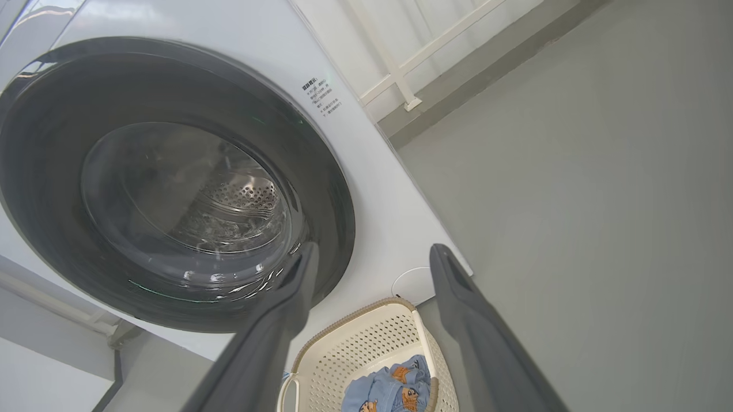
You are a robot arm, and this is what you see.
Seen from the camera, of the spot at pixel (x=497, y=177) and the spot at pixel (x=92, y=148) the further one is the spot at pixel (x=497, y=177).
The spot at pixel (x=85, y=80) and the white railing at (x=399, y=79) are 98.4 cm apart.
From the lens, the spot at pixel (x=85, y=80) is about 27.4 cm away.
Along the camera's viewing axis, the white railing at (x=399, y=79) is 109.6 cm out.
